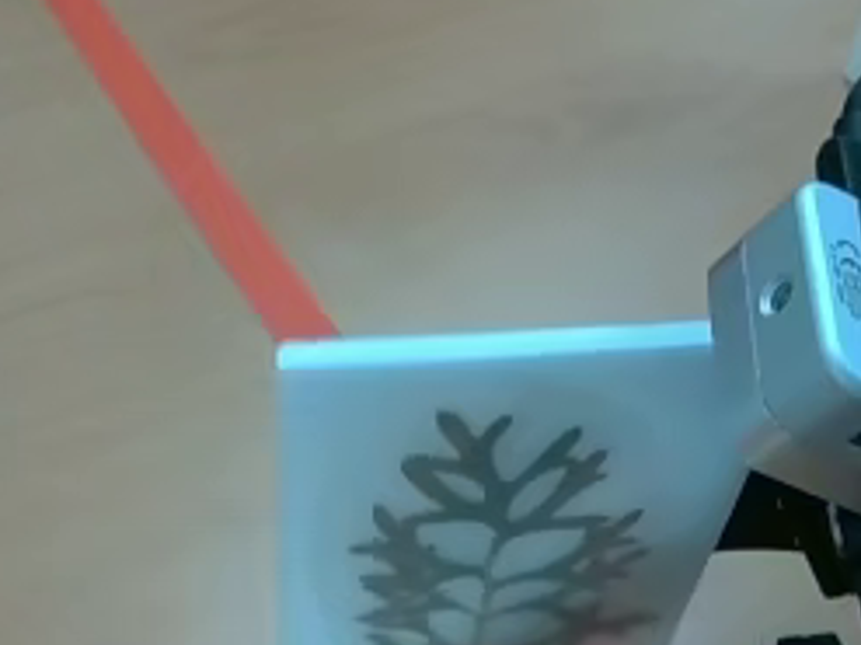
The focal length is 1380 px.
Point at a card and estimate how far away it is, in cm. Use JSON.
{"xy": [507, 503], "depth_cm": 26.1}
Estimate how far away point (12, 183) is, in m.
0.48
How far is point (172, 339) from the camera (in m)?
0.43
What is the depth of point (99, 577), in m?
0.38
